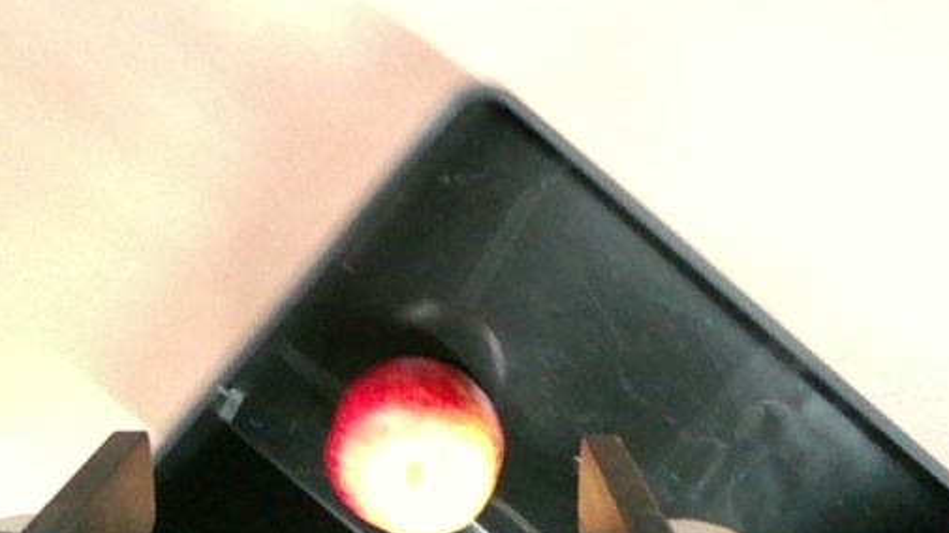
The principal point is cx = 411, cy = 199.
(1) quick one: x, y, z of the apple from the camera in cm? axes x forward, y left, z up.
Solution: (29.3, -0.1, -10.0)
